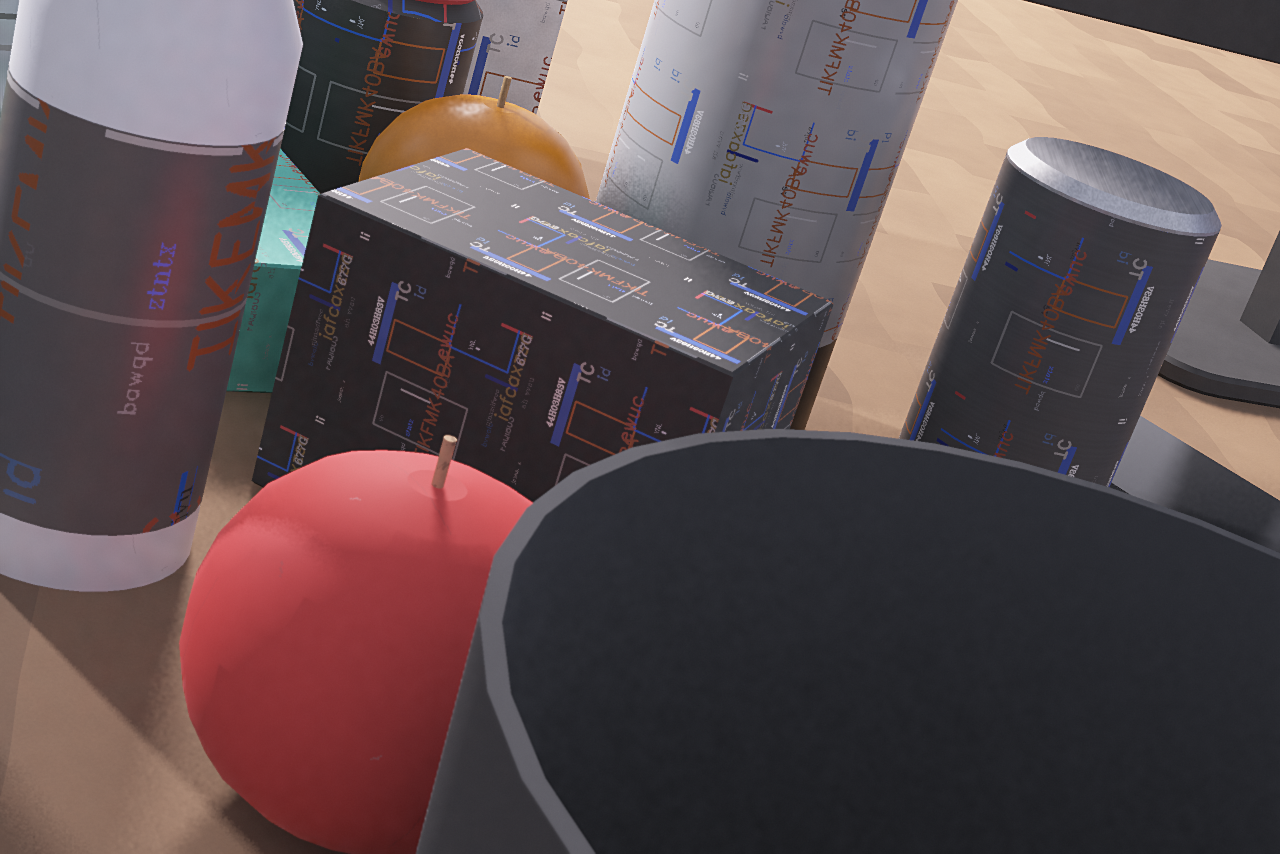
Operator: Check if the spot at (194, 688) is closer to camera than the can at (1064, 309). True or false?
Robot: True
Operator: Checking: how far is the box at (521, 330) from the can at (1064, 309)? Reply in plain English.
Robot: Just about 175 mm.
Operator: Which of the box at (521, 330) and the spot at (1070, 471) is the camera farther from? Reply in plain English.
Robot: That's the spot at (1070, 471).
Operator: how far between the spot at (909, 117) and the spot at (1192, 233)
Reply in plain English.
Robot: That's roughly 92 mm.
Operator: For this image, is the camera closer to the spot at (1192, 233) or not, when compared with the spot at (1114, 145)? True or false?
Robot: True
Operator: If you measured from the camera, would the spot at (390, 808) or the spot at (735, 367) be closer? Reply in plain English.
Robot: Pretty sure it's the spot at (390, 808).
